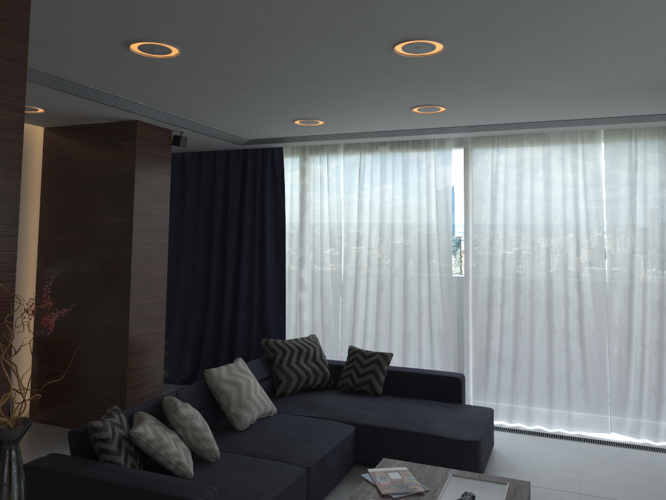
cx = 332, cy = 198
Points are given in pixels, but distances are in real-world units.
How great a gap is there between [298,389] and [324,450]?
121 centimetres

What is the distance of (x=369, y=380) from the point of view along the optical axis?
471cm

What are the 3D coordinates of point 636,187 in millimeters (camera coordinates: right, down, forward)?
(2506, -90, 4745)

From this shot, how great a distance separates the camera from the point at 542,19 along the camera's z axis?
2501mm

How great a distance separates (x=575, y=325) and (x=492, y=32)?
126 inches

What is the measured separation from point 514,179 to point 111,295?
362 cm

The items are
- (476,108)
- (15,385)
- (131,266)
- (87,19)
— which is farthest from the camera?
(15,385)

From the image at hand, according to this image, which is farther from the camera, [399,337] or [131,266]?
[399,337]

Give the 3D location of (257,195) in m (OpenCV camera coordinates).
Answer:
(-0.80, -0.03, 6.10)

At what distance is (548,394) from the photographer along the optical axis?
193 inches

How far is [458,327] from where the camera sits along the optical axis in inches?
213

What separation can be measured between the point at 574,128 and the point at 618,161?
1.55ft

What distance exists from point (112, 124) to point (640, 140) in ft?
14.6

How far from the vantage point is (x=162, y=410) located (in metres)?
3.50

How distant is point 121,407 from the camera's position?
15.0 feet

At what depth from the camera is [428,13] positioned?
8.05 feet

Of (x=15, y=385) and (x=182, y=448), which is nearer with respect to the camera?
(x=182, y=448)

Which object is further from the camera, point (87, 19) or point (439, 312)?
point (439, 312)

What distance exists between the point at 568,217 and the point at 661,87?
1669 millimetres

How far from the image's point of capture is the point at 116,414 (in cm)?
303

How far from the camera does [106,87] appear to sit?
147 inches

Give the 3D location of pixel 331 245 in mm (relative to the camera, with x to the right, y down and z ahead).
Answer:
(-16, 470, 5817)

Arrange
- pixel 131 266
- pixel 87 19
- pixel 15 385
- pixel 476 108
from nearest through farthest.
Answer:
pixel 87 19 < pixel 476 108 < pixel 131 266 < pixel 15 385
